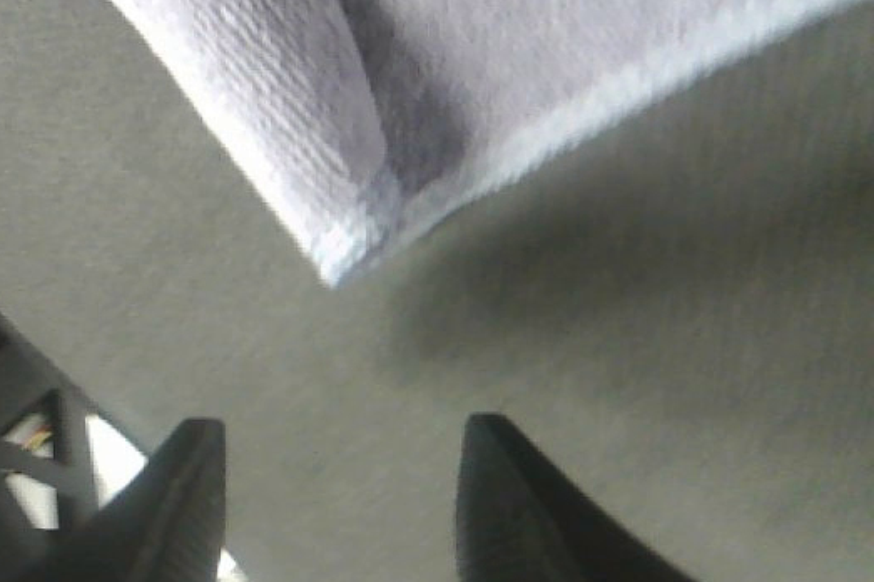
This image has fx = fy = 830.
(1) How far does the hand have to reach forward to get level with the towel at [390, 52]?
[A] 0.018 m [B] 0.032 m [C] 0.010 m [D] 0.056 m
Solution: B
